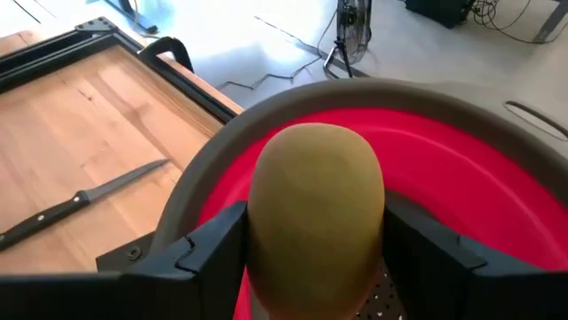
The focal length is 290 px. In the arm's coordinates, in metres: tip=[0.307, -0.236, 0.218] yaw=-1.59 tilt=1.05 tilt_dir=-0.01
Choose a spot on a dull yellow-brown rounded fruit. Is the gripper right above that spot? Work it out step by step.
Dull yellow-brown rounded fruit: pixel (316, 196)
Going straight down, the gripper lands at: (317, 209)
Offset right in the picture ≈ -0.002 m
Offset up in the picture ≈ -0.008 m (measured in the arm's xy plane; from this camera angle, the point appears above the landing spot)
Picture right, in the arm's axes = (cos(yaw), sin(yaw)) = (cos(-1.59), sin(-1.59)) = (-0.019, -1.000)
Picture up, in the arm's axes = (-sin(yaw), cos(yaw)) = (1.000, -0.019)
Move = offset right × picture right + offset up × picture up = -0.002 × (-0.019, -1.000) + (-0.008) × (1.000, -0.019) = (-0.008, 0.002) m
New position = tip + move = (0.307, -0.236) + (-0.008, 0.002) = (0.299, -0.234) m
Distance to move = √((-0.008)² + 0.002²) = 0.008 m
Lined up (within 0.02 m)? 0.008 < 0.02, so yes
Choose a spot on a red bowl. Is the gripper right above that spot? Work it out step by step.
Red bowl: pixel (469, 169)
Going straight down, the gripper lands at: (317, 209)
Offset right in the picture ≈ 0.096 m
Offset up in the picture ≈ 0.049 m
Picture right, in the arm's axes = (cos(yaw), sin(yaw)) = (cos(-1.59), sin(-1.59)) = (-0.019, -1.000)
Picture up, in the arm's axes = (-sin(yaw), cos(yaw)) = (1.000, -0.019)
Move = offset right × picture right + offset up × picture up = 0.096 × (-0.019, -1.000) + 0.049 × (1.000, -0.019) = (0.047, -0.097) m
New position = tip + move = (0.307, -0.236) + (0.047, -0.097) = (0.354, -0.333) m
Distance to move = √(0.047² + (-0.097)²) = 0.108 m
Lined up (within 0.02 m)? 0.108 ≥ 0.02, so no
